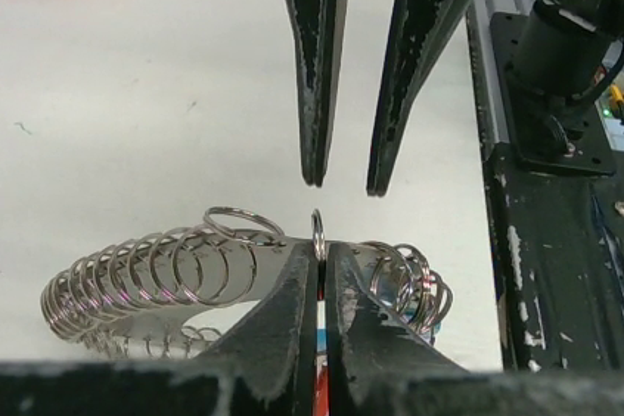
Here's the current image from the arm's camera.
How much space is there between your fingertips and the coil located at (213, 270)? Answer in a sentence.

Right now, the coil located at (213, 270) is 1.2 inches from the gripper tips.

